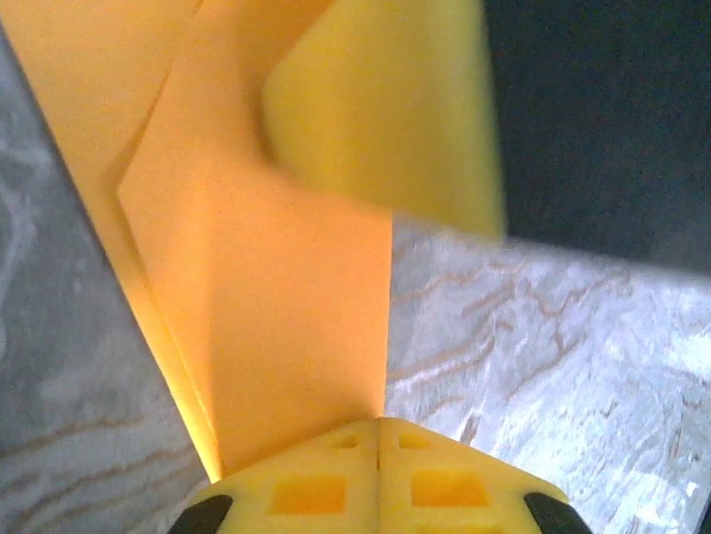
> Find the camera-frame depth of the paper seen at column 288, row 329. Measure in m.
0.081 m.
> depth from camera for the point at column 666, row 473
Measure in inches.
8.7 in.
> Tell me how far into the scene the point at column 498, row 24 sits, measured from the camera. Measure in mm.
44 mm.
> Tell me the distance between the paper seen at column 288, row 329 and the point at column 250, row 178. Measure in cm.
2.6 cm.
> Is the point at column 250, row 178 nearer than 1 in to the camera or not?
No.
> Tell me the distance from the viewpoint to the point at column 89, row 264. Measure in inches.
2.4 in.
